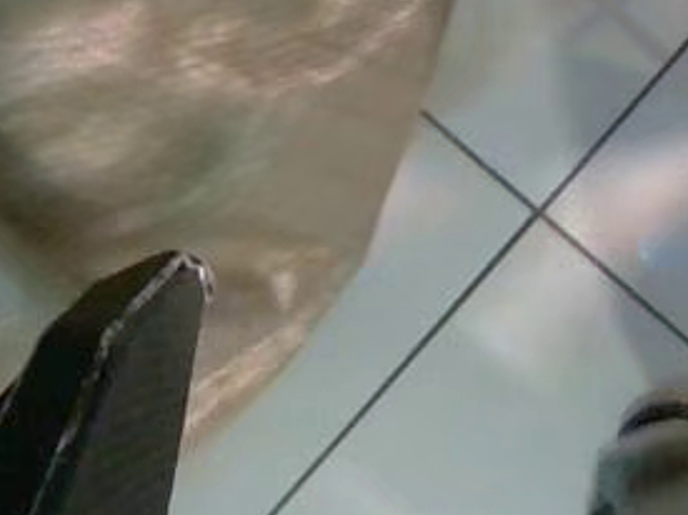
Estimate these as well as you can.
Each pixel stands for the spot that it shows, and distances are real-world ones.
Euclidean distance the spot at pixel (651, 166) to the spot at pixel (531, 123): 0.072 metres
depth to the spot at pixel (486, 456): 0.595 metres
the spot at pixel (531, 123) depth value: 0.563 metres
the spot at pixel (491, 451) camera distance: 0.594 metres
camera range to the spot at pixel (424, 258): 0.583 metres
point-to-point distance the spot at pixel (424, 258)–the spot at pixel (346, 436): 0.115 metres
